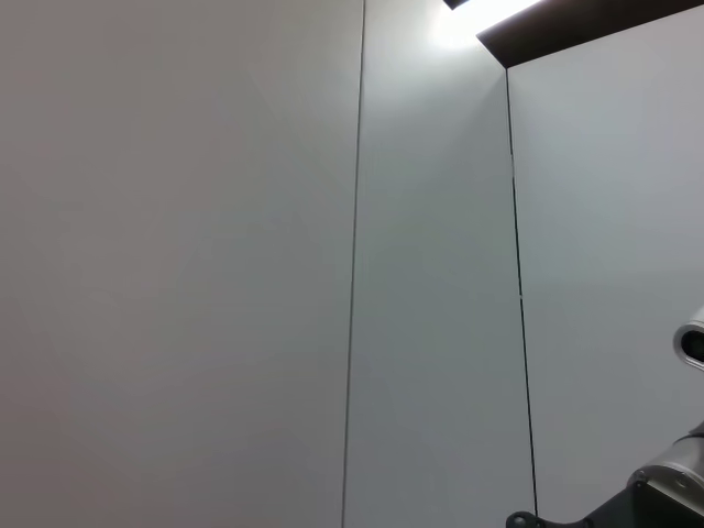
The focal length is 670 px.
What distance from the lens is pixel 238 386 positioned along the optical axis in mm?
621

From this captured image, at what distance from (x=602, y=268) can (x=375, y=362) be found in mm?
444

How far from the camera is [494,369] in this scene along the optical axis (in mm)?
1027

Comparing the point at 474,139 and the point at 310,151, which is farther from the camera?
the point at 474,139

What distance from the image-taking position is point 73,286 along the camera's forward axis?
0.510 meters

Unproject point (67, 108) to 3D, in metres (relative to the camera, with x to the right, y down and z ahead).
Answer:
(-0.218, -0.125, 0.531)

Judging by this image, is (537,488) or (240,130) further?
(537,488)

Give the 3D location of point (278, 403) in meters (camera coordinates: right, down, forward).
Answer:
(-0.065, 0.134, 0.659)

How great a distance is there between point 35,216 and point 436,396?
0.563m

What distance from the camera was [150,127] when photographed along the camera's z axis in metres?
0.594

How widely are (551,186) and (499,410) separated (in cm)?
39.0

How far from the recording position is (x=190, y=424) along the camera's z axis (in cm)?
57.2

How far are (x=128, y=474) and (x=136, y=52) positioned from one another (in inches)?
14.12

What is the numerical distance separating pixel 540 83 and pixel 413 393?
674 mm

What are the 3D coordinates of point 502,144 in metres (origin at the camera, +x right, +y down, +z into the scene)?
(0.282, -0.220, 1.207)

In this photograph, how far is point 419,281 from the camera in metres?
0.908

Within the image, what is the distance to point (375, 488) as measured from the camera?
2.472 ft

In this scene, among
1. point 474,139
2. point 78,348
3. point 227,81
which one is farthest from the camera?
point 474,139

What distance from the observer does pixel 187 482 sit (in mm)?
559

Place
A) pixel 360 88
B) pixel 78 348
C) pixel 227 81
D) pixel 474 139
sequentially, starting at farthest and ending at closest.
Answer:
pixel 474 139 → pixel 360 88 → pixel 227 81 → pixel 78 348

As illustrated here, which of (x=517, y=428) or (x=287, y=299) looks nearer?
(x=287, y=299)

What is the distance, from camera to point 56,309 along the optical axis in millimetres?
496
